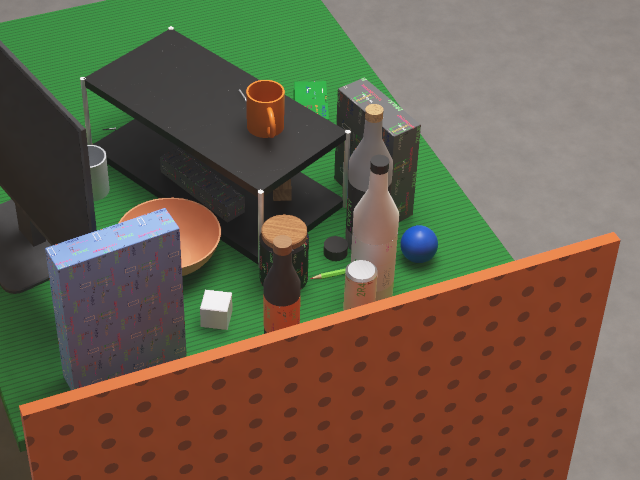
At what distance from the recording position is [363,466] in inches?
94.68

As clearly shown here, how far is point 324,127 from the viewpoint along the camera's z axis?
261.7 cm

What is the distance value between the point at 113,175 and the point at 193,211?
0.225 meters

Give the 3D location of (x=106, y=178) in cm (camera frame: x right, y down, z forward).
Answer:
(-39.3, -11.3, 271.5)

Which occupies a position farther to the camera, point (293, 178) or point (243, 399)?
point (293, 178)

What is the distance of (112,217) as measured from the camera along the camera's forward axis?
2.693 m

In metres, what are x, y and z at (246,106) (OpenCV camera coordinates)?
(-0.132, -0.241, 2.655)

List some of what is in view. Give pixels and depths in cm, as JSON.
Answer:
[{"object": "box", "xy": [118, 299], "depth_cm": 228.3}, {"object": "ball", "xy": [419, 244], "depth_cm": 257.9}]

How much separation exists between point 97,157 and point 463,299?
84.3 centimetres

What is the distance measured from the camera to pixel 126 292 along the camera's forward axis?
228.2 cm

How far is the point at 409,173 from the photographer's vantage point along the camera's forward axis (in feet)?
8.638

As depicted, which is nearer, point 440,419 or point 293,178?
point 440,419

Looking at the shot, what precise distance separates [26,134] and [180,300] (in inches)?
14.35

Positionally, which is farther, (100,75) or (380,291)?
(100,75)

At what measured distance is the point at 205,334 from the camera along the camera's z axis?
2.487m

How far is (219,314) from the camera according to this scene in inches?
97.25

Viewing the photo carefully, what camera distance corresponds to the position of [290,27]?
3142mm

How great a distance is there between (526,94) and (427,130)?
0.330m
